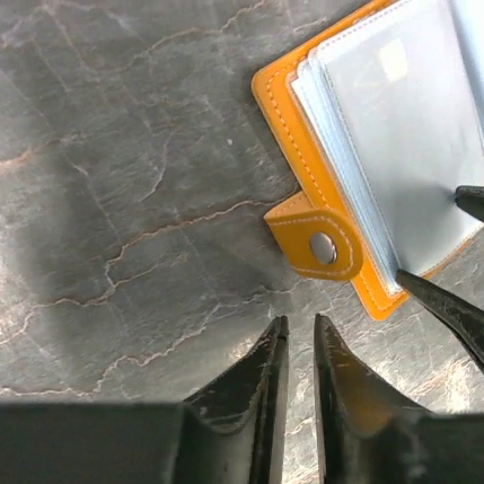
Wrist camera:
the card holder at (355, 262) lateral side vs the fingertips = right
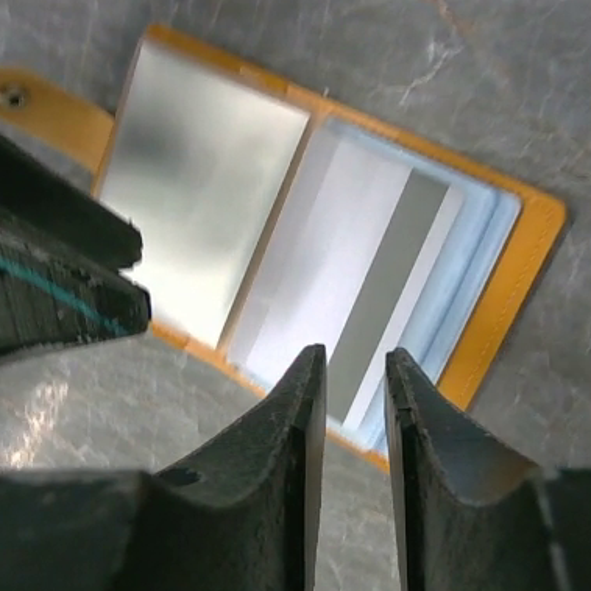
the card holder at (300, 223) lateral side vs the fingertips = left
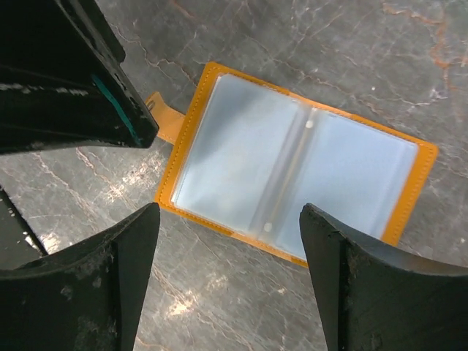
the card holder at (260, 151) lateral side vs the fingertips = right
